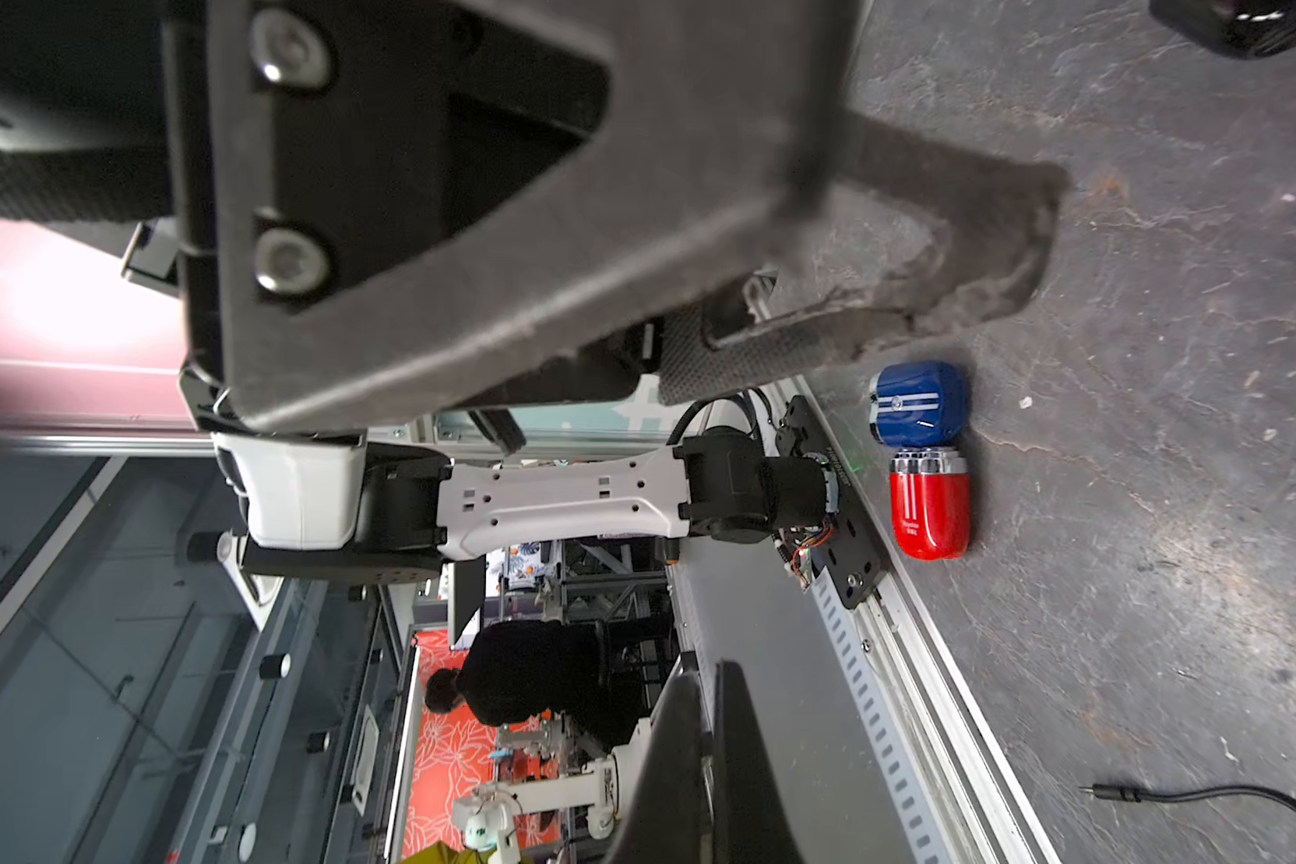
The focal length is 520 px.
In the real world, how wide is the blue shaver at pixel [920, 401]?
about 0.07 metres
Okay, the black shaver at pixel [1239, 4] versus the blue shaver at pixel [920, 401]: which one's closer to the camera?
the black shaver
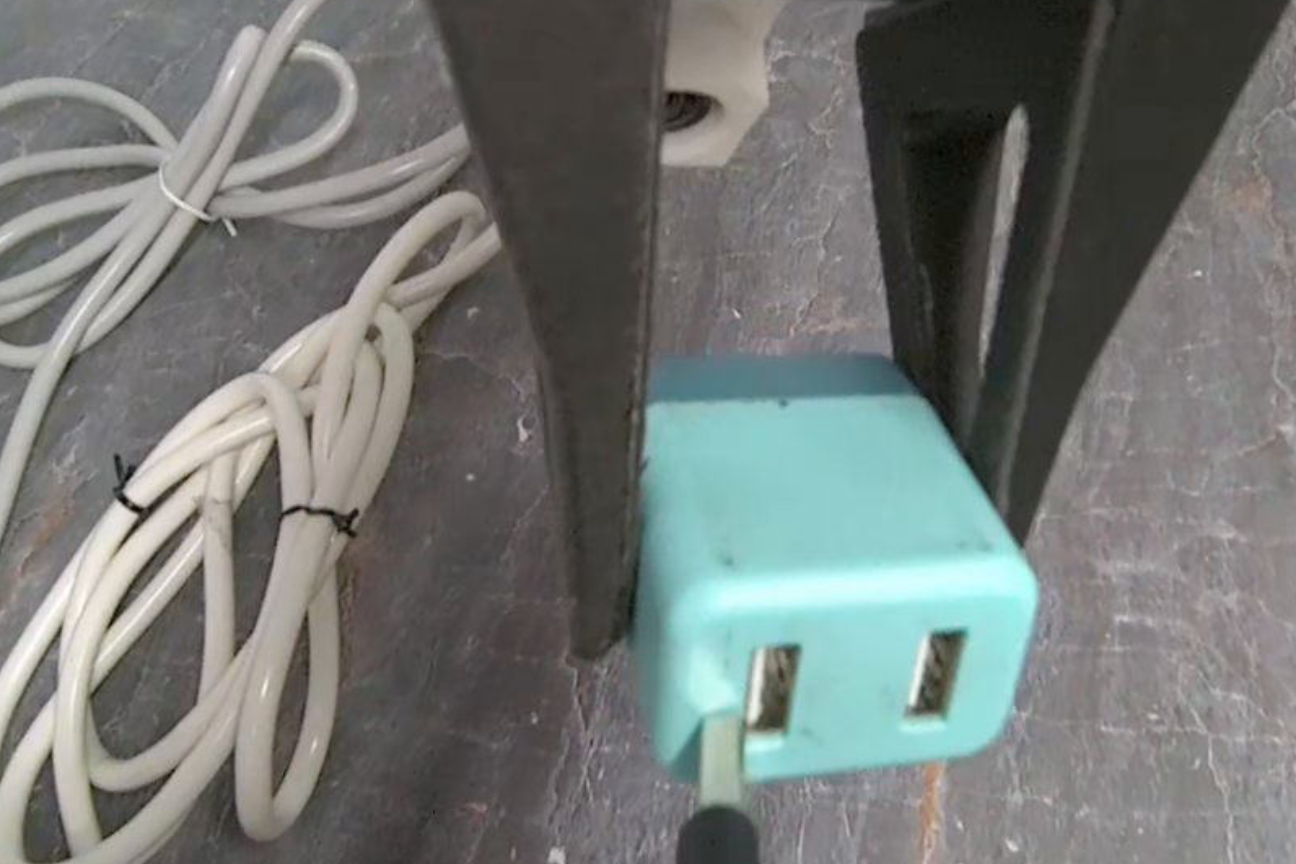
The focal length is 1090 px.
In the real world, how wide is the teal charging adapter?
about 0.04 metres
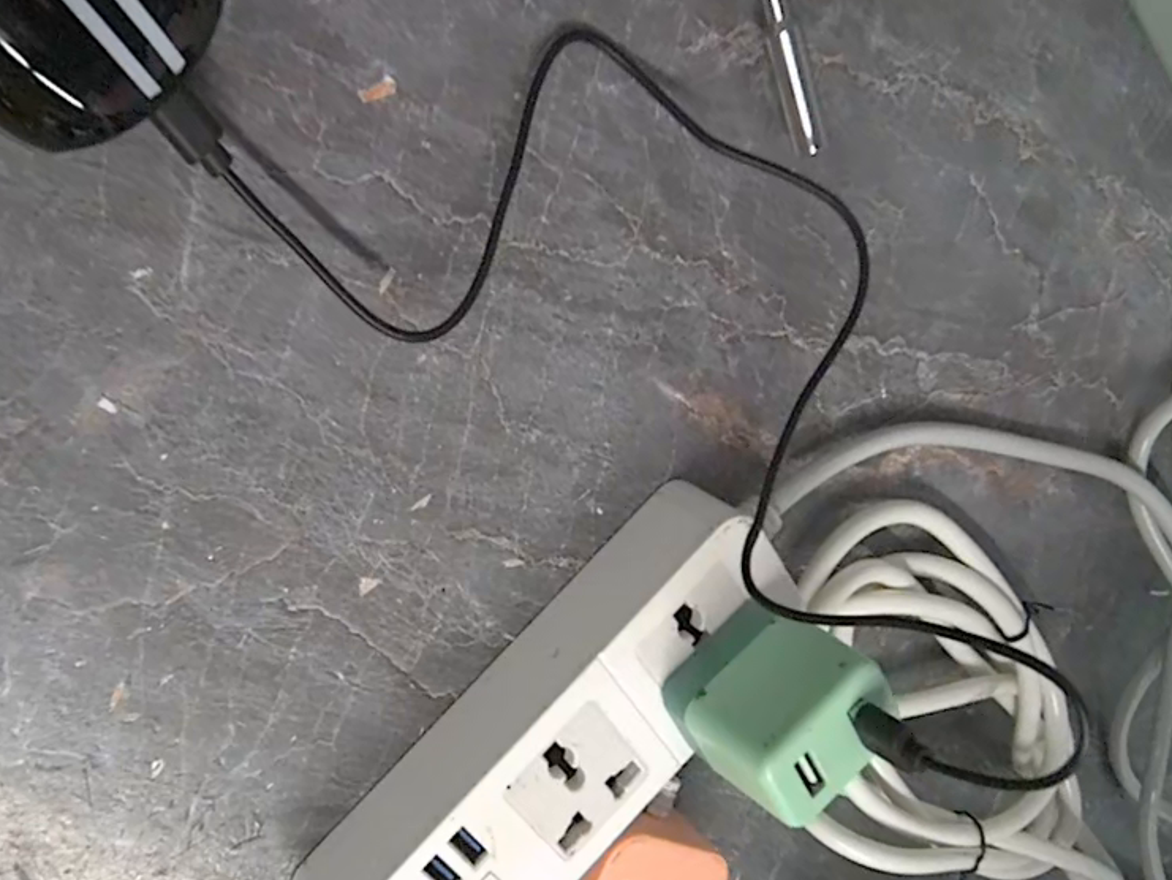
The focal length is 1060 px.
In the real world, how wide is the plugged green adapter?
about 0.05 metres
